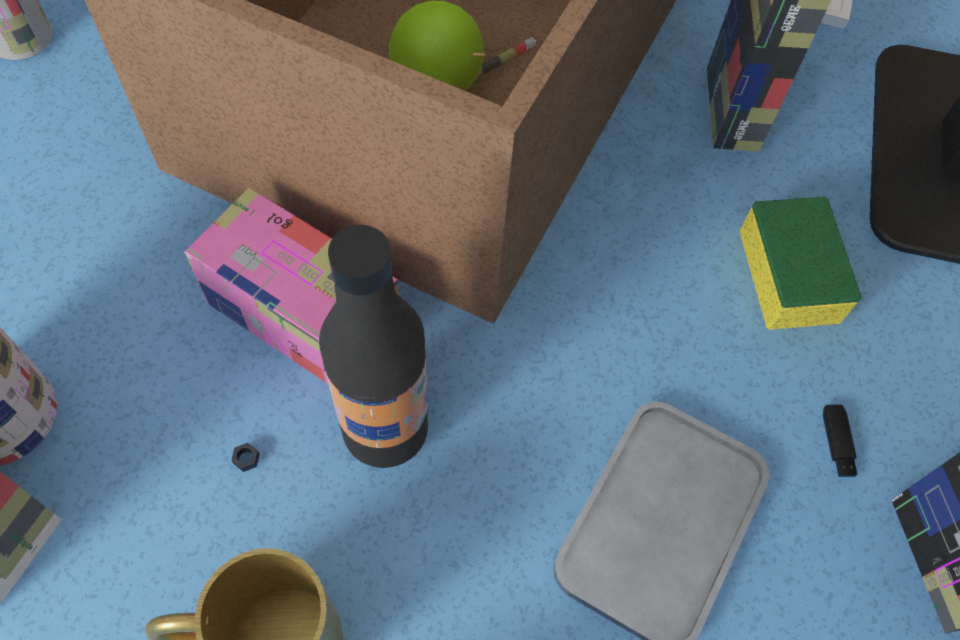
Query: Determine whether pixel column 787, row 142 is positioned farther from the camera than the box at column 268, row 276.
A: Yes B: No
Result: A
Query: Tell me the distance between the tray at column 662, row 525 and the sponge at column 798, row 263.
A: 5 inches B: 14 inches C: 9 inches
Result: C
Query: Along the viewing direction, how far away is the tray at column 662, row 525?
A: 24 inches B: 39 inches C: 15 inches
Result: A
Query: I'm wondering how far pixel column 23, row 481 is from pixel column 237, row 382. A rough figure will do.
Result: 6 inches
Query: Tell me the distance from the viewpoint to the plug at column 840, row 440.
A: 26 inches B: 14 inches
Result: A
